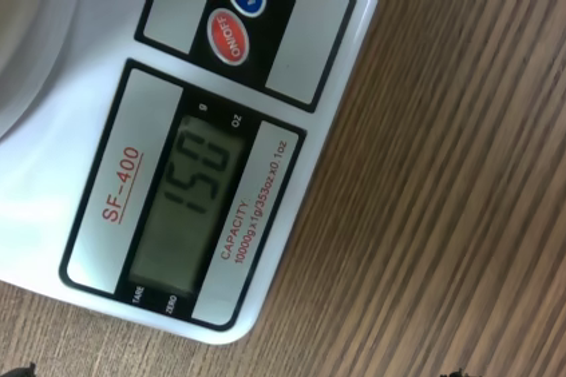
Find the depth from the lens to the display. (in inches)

about 5.1 inches

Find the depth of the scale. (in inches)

about 5.0 inches

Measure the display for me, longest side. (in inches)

about 2.0 inches

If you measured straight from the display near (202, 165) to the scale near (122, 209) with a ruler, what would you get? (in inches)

about 1.1 inches

